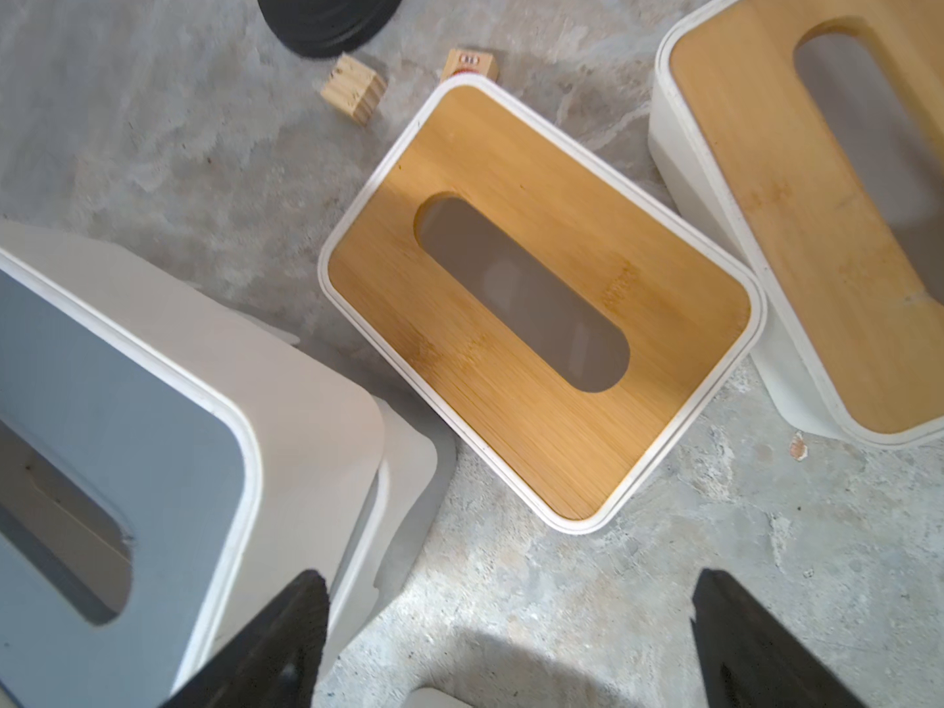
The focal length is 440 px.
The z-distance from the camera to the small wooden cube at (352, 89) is 11.3 inches.
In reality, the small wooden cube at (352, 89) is 1.4 inches wide.
